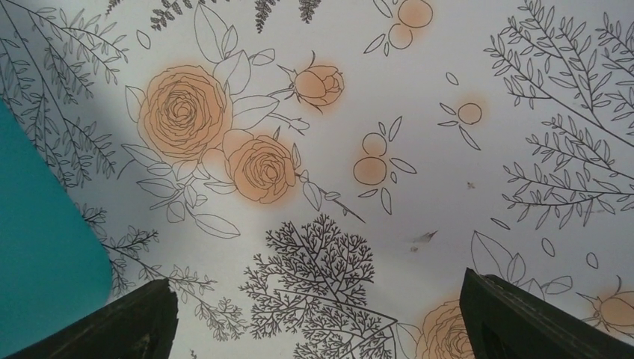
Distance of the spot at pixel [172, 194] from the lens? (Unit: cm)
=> Looks like 13.5cm.
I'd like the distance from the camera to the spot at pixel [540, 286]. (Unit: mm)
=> I'd estimate 118mm.
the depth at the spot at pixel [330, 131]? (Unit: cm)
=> I'd say 12.6cm.
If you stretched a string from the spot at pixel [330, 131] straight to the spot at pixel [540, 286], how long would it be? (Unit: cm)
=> 9.8cm or so.
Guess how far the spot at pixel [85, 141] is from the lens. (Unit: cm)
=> It's roughly 13.9cm from the lens.
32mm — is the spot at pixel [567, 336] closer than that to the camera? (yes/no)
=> No.
